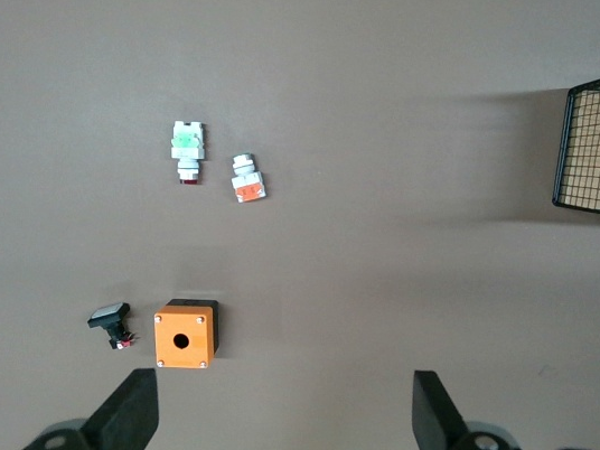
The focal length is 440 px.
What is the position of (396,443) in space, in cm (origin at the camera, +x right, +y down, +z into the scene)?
(15.0, 33.8, 65.8)

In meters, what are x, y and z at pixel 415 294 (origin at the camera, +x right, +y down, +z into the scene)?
(0.168, 0.101, 0.622)

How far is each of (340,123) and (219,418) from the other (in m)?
0.48

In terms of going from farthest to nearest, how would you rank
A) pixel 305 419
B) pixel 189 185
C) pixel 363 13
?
pixel 305 419 > pixel 189 185 > pixel 363 13

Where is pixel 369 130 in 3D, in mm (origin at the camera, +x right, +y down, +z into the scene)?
(96, -129, 591)

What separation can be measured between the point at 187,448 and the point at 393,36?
682mm

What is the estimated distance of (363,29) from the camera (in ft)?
1.88

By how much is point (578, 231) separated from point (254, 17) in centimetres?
53.3

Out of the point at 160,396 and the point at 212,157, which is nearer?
the point at 212,157

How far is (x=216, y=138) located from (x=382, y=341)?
378 millimetres

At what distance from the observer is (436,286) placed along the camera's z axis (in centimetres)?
61.8

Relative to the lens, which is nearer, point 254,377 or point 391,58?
point 391,58

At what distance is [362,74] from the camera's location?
58.1 cm

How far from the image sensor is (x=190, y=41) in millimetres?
588

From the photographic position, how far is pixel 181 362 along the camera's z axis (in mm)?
594

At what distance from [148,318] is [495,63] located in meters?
0.61

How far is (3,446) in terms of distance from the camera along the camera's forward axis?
0.70m

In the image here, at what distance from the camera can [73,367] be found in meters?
0.67

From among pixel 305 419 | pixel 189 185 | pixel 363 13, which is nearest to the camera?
pixel 363 13

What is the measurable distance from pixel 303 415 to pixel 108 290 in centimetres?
35.1

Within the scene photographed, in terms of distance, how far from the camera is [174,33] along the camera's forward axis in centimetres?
58.8

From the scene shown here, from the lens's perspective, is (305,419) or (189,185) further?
(305,419)

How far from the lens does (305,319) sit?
0.64 m
